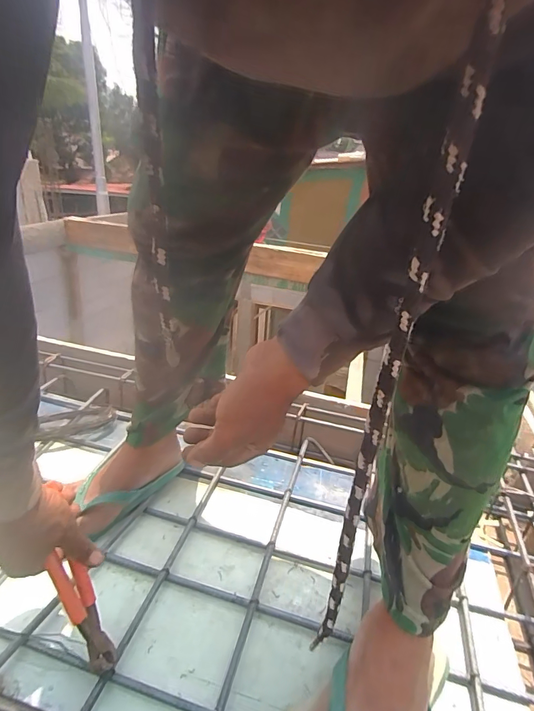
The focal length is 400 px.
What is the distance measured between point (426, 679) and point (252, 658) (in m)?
0.211

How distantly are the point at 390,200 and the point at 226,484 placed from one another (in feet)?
2.043

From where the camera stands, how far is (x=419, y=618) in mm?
458

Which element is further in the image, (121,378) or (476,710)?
(121,378)

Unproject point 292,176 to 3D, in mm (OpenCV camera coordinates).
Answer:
(34, -236, 529)

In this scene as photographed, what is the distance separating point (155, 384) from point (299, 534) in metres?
0.365

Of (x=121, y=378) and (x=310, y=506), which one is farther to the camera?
(x=121, y=378)

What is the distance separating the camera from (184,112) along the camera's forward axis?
429 mm

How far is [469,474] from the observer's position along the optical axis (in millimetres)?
395

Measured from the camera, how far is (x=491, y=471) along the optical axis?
1.285 feet

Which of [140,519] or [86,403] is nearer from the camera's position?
[140,519]

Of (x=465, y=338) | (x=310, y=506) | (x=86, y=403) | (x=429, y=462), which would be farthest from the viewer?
(x=86, y=403)

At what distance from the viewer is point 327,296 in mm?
309

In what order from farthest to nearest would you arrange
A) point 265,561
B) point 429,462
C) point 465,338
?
point 265,561 → point 429,462 → point 465,338

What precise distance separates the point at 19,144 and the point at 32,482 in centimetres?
31.3

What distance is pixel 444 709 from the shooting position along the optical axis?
19.32 inches

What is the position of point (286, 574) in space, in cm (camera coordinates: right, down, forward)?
(3.1, 34.1, 62.4)

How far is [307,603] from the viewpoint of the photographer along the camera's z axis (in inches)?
23.36

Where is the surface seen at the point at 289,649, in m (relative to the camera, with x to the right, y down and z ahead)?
(0.030, 0.390, 0.532)

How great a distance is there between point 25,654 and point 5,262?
496 mm

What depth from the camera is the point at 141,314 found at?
59.1cm

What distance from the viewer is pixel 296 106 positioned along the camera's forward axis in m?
0.420

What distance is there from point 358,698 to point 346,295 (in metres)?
0.423
